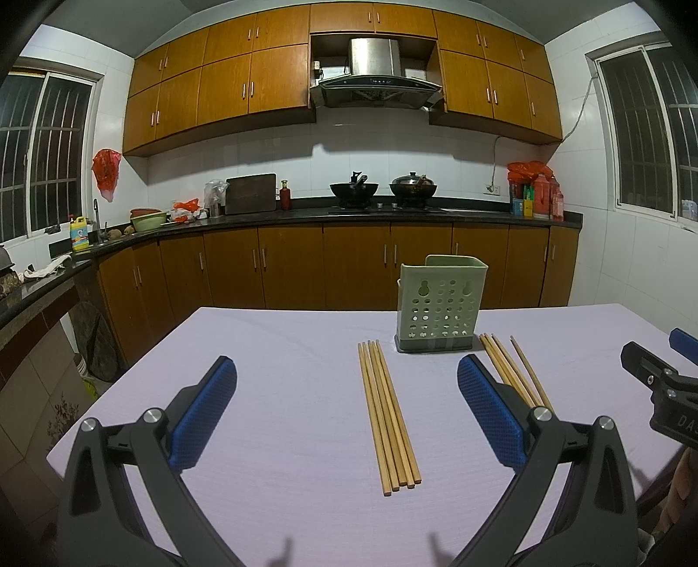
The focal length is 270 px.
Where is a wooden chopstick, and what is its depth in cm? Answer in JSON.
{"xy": [362, 355], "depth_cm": 41.6}
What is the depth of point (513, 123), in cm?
145.3
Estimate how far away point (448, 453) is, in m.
0.226
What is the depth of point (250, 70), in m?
1.323
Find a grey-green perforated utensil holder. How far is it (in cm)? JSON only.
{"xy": [439, 294], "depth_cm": 38.5}
